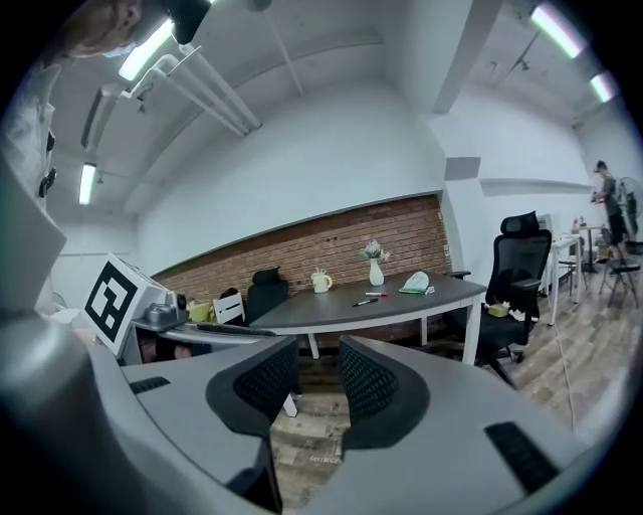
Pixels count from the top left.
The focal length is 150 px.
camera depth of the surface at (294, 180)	1.352 m
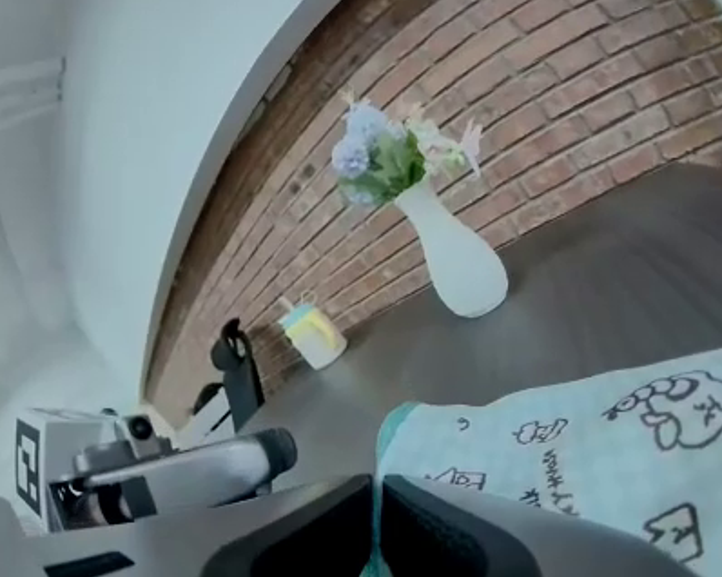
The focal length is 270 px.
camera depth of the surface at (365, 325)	0.788 m
